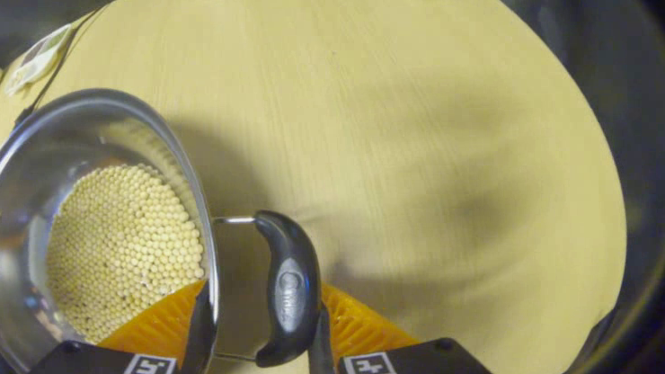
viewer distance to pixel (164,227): 0.183 m
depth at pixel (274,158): 0.210 m
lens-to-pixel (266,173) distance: 0.206 m
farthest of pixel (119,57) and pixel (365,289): Pixel (119,57)
